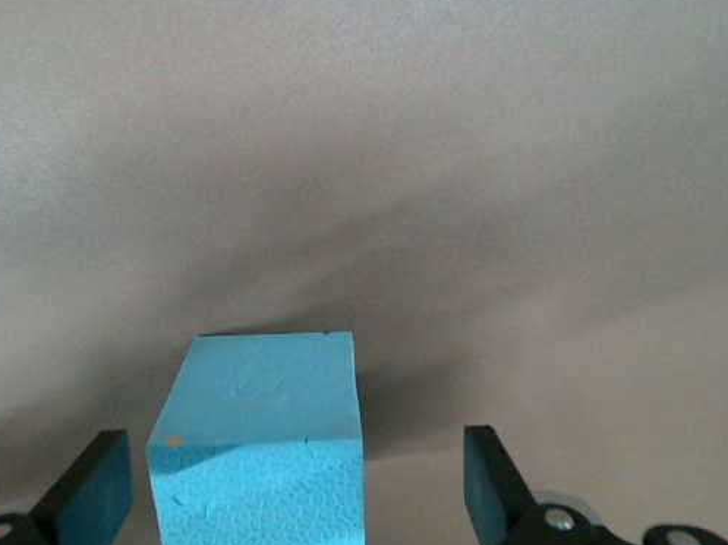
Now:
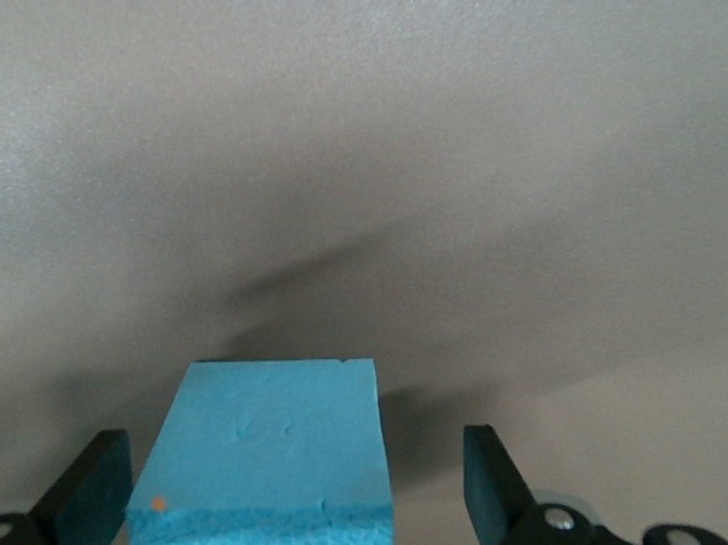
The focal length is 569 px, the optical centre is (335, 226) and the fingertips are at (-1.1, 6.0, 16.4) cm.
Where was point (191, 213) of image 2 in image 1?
[194, 208]
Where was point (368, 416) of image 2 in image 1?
[345, 375]
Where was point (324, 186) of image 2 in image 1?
[310, 183]
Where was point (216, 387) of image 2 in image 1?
[217, 355]
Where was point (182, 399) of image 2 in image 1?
[189, 364]
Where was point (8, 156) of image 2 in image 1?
[38, 160]
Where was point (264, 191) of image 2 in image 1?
[257, 188]
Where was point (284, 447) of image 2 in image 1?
[275, 399]
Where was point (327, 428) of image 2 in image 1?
[311, 385]
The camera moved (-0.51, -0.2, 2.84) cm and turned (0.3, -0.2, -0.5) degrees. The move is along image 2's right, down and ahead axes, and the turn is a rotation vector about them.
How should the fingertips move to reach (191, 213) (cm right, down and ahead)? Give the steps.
Match in image 1: (194, 208)
Lens distortion: small
With the camera's turn undone = (194, 208) rotated by (-0.3, 0.2, 0.5) degrees = (196, 210)
Parallax in x = 196 - 191 = 5 px, too small to triangulate
Depth by eye ≈ 16.4 cm
Right of the camera = (x - centre x) · depth / focal length = (191 - 335) · 16.4 / 569 = -4.2 cm
Down from the camera = (y - centre y) · depth / focal length = (213 - 226) · 16.4 / 569 = -0.4 cm
From the fingertips = (right, down, depth) - fingertips = (-4.2, -0.4, 16.4) - (-1.1, 6.0, 16.4) = (-3.1, -6.4, 0.0) cm
Would closing now pinch that exact spot? no
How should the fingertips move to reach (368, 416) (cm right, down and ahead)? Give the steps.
Match in image 1: (345, 375)
Lens distortion: small
With the camera's turn undone = (345, 375) rotated by (-0.3, 0.2, 0.5) degrees = (346, 378)
Parallax in y = 378 - 416 = -38 px
Pixels from centre = 378 - 226 = 152 px
Depth = (focal length · move down - pixels from centre · move ahead) / parallax = (569 · (-0.2) - 152 · 2.84) / (-38) = (-113.8 - 431.68) / (-38) = -545.48 / (-38) = 14.4 cm
Right of the camera = (x - centre x) · depth / focal length = (368 - 335) · 14.4 / 569 = 0.8 cm
Down from the camera = (y - centre y) · depth / focal length = (416 - 226) · 14.4 / 569 = 4.8 cm
From the fingertips = (right, down, depth) - fingertips = (0.8, 4.8, 14.4) - (-1.1, 6.0, 16.4) = (1.9, -1.2, -2.0) cm
Would closing now pinch that exact spot? maybe
